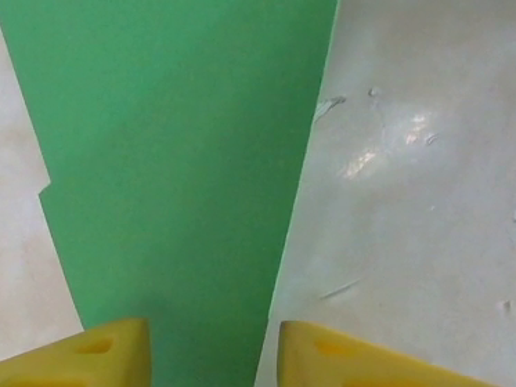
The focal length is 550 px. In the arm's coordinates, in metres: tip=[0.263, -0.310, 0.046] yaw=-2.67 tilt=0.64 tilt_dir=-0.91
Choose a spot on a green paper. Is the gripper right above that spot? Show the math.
Green paper: pixel (180, 209)
Going straight down, the gripper lands at: (227, 329)
Error right in the picture ≈ -0.010 m
Error up in the picture ≈ 0.024 m
Picture right, in the arm's axes = (cos(yaw), sin(yaw)) = (cos(-2.67), sin(-2.67)) = (-0.891, -0.454)
Picture up, in the arm's axes = (-sin(yaw), cos(yaw)) = (0.454, -0.891)
Move = error right · picture right + error up · picture up = -0.010 · (-0.891, -0.454) + 0.024 · (0.454, -0.891) = (0.020, -0.017) m
Goal = tip + move = (0.263, -0.310) + (0.020, -0.017) = (0.283, -0.327) m
Length of the move = √(0.020² + (-0.017)²) = 0.026 m
Lined up (within 0.02 m)? 0.026 ≥ 0.02, so no
